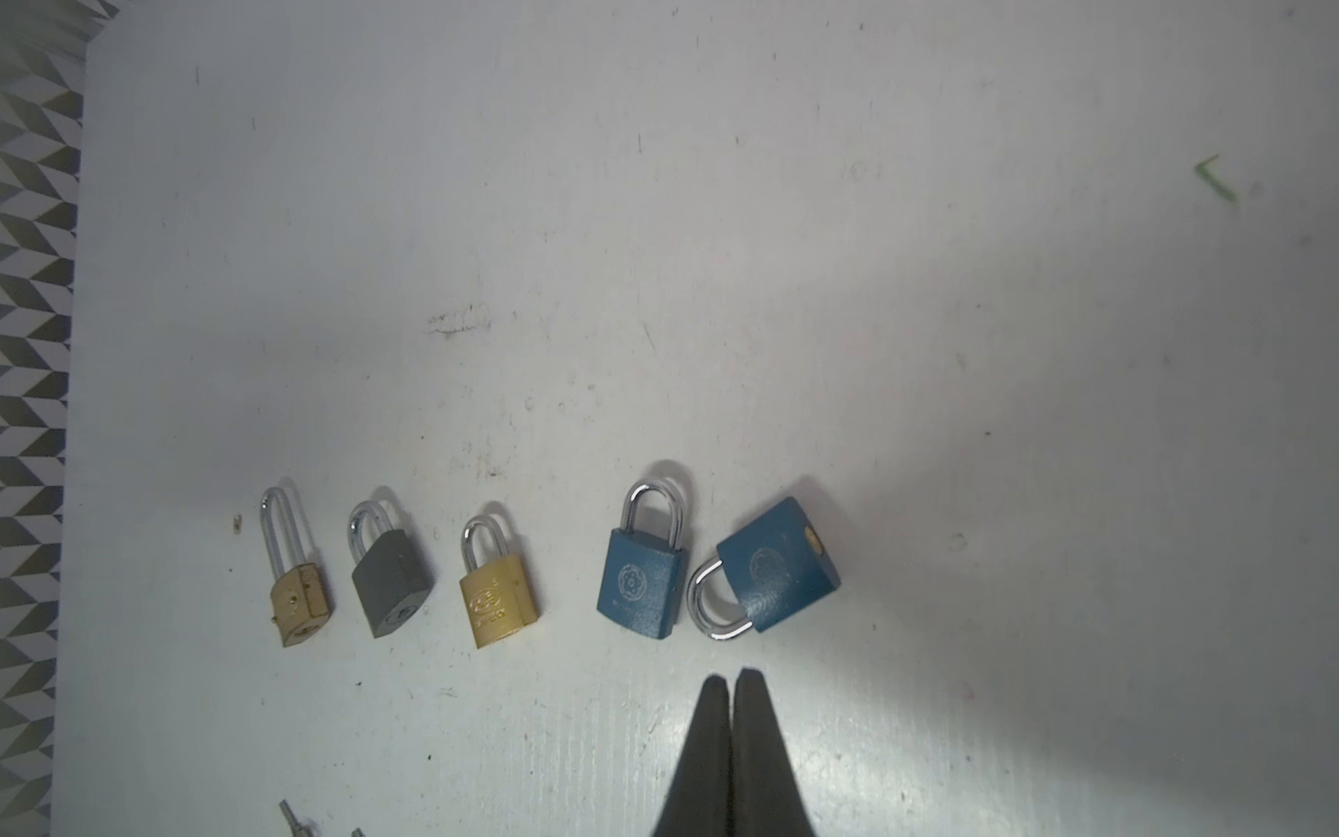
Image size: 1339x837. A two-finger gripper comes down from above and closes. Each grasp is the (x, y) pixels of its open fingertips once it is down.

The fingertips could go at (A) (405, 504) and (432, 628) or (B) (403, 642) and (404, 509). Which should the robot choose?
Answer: A

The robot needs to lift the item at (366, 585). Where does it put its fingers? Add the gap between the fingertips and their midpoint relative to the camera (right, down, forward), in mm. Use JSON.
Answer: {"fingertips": [[389, 642], [421, 517]], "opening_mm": 55, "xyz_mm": [-133, 55, 198]}

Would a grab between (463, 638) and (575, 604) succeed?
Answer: Yes

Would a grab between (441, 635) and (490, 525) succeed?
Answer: No

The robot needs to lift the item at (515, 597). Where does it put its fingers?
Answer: [[483, 651], [535, 531]]

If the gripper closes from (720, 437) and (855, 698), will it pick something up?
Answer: Yes

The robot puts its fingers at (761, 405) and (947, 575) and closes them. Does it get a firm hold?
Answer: No

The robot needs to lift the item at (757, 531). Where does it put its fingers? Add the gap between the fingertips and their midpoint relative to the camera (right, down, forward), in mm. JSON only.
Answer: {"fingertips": [[723, 448], [847, 687]], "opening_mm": 67, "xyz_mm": [18, 30, 128]}

